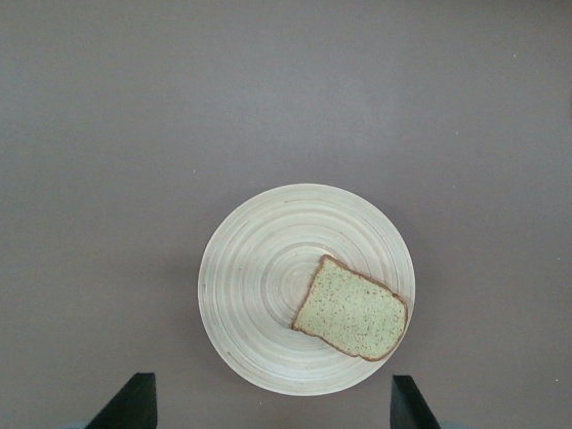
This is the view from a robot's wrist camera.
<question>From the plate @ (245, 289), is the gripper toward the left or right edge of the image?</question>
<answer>Right</answer>
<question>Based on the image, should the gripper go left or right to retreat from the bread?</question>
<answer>Left</answer>
